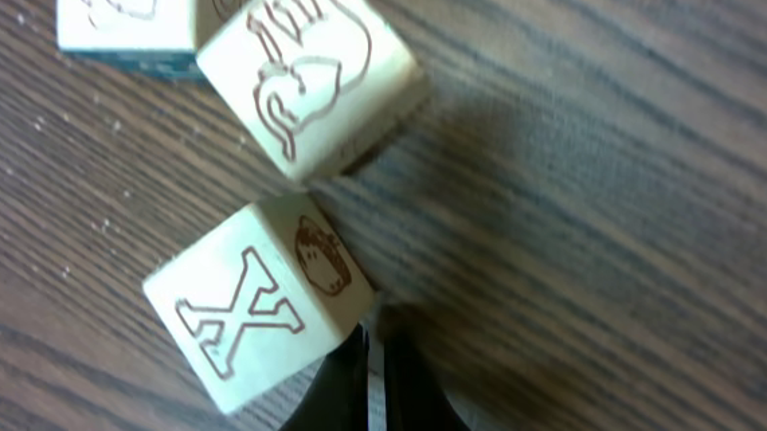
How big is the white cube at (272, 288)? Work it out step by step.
Actual size ≈ 3.8 cm
Edge pixels: (181, 348), (341, 244)
Size in pixels = √((341 − 181)² + (348 − 244)²) = 191 px
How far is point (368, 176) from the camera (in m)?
0.10
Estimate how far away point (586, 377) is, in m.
0.10
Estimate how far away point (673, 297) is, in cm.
9.4
